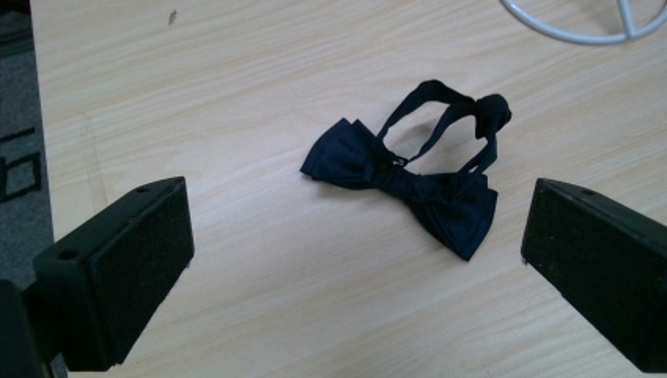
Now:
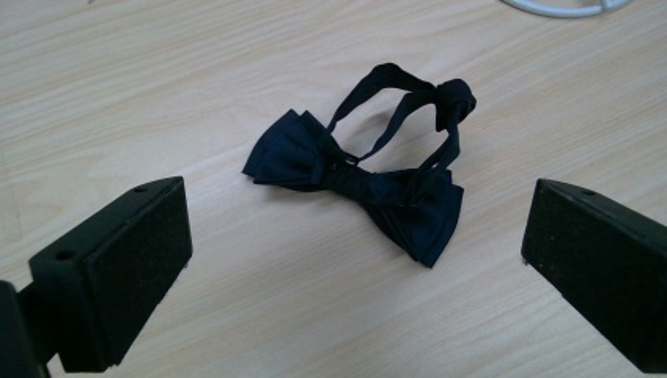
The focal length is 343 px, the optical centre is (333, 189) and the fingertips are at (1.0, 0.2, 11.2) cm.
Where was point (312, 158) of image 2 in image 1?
[363, 159]
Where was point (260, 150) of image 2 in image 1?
[317, 152]
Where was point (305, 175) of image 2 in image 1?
[358, 174]
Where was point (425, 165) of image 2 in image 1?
[464, 169]
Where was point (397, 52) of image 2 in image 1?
[437, 71]
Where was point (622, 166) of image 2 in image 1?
[646, 178]
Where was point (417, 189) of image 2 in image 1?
[458, 189]
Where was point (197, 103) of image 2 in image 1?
[260, 110]
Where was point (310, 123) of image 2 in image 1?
[361, 130]
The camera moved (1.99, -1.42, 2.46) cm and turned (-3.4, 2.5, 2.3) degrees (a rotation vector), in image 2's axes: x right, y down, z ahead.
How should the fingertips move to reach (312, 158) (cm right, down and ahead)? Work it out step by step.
Same point in image 1: (363, 159)
Lens distortion: small
Corrected for the turn = (363, 159) rotated by (3.4, -2.5, -2.3) degrees = (346, 138)
Disparity in x = 346 - 312 = 34 px
Pixels from centre = 346 - 333 = 13 px
Depth = (focal length · move right - pixels from centre · move ahead) / disparity = (343 · 1.99 - 13 · 2.46) / 34 = (682.57 - 31.98) / 34 = 650.59 / 34 = 19.1 cm
Right of the camera = (x - centre x) · depth / focal length = (312 - 333) · 19.1 / 343 = -1.2 cm
Down from the camera = (y - centre y) · depth / focal length = (158 - 189) · 19.1 / 343 = -1.7 cm
Offset = (right, down, depth) - fingertips = (-1.2, -1.7, 19.1) - (1.0, 0.2, 11.2) = (-2.2, -1.9, 7.9) cm
Is that point where the fingertips would close? no
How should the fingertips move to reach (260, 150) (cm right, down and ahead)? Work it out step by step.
Same point in image 1: (317, 152)
Lens distortion: small
Corrected for the turn = (317, 152) rotated by (3.4, -2.5, -2.3) degrees = (300, 132)
Disparity in x = 300 - 260 = 40 px
Pixels from centre = 300 - 333 = -33 px
Depth = (focal length · move right - pixels from centre · move ahead) / disparity = (343 · 1.99 - (-33) · 2.46) / 40 = (682.57 - (-81.18)) / 40 = 763.75 / 40 = 19.1 cm
Right of the camera = (x - centre x) · depth / focal length = (260 - 333) · 19.1 / 343 = -4.1 cm
Down from the camera = (y - centre y) · depth / focal length = (150 - 189) · 19.1 / 343 = -2.2 cm
Offset = (right, down, depth) - fingertips = (-4.1, -2.2, 19.1) - (1.0, 0.2, 11.2) = (-5.1, -2.4, 7.9) cm
Is that point where the fingertips would close? no
